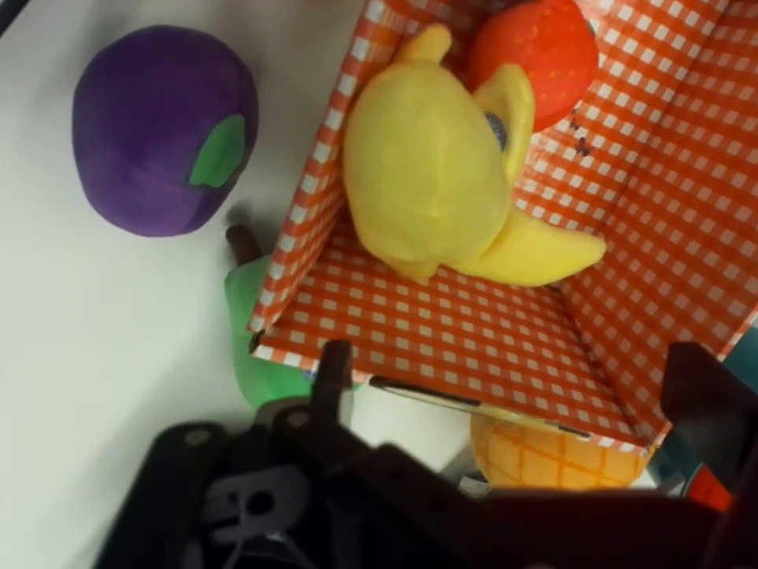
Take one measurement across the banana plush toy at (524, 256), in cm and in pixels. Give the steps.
Real size ≈ 2.7 cm
Edges: (513, 285), (539, 220)
Apparent size = √((539 - 513)² + (285 - 220)²) = 70 px
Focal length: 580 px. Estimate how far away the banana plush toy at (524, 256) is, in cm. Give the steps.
Depth = focal length × real size / apparent size = 580 × 2.7 / 70 = 22.4 cm
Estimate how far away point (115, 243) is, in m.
0.284
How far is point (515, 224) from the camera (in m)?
0.218
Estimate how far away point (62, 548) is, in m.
0.377
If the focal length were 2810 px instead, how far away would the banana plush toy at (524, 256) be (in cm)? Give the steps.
Depth = focal length × real size / apparent size = 2810 × 2.7 / 70 = 108.4 cm
